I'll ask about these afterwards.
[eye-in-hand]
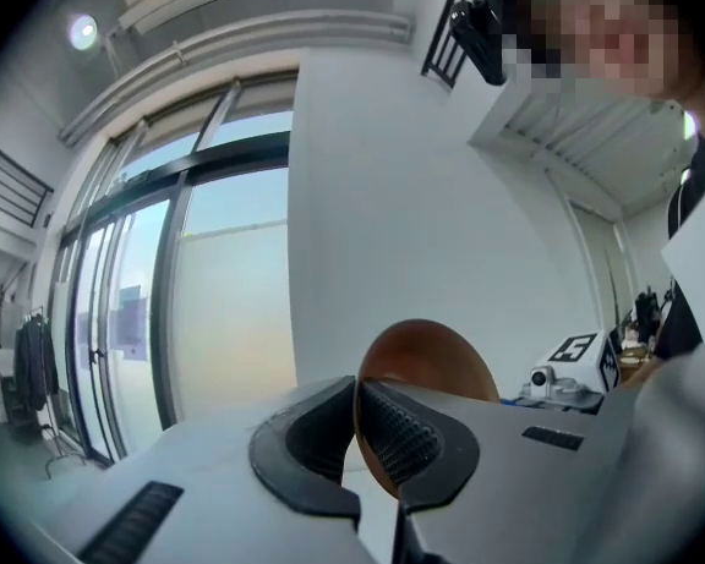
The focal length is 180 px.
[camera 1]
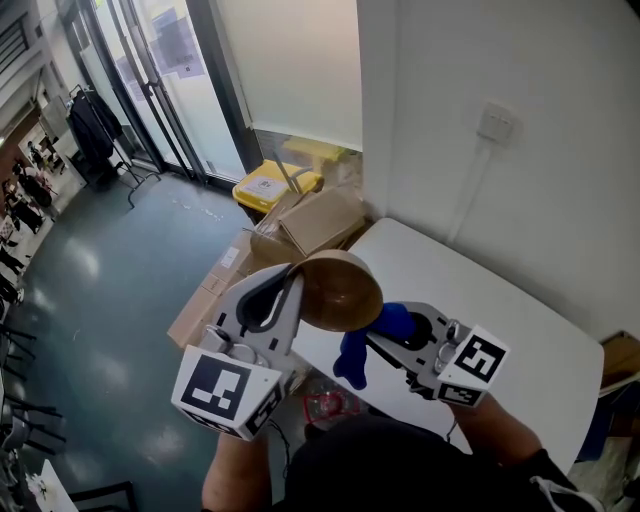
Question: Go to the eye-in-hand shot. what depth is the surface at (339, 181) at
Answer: Roughly 80.2 cm.

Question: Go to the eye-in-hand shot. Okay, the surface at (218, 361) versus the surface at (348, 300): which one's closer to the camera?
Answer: The surface at (348, 300).

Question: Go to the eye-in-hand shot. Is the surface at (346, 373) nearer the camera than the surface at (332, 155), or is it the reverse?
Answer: The surface at (346, 373).

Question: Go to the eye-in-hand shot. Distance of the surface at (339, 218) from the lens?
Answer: Roughly 75.5 cm.

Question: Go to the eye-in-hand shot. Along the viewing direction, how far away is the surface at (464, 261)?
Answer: Roughly 76.9 cm.

